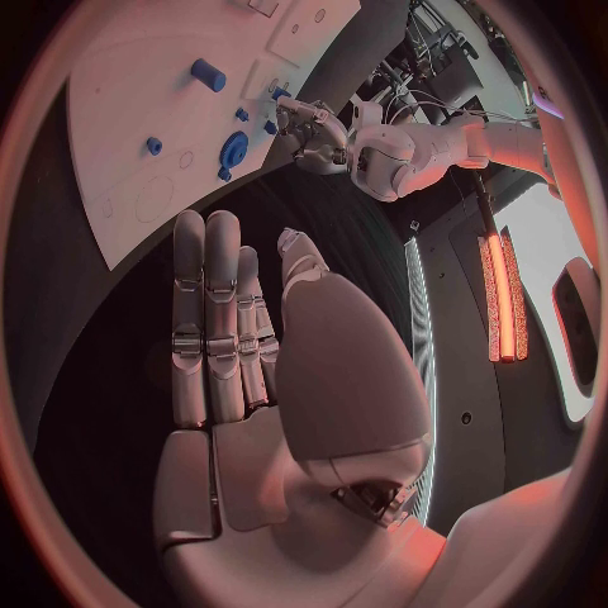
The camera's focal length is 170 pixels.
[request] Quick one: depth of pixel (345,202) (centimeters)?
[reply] 154.7 cm
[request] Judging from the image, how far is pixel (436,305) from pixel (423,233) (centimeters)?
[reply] 151.4 cm
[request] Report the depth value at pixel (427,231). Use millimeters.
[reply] 2392 mm
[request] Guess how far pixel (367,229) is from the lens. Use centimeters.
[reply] 170.7 cm
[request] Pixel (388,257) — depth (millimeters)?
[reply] 1877 mm
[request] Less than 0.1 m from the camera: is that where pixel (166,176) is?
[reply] no
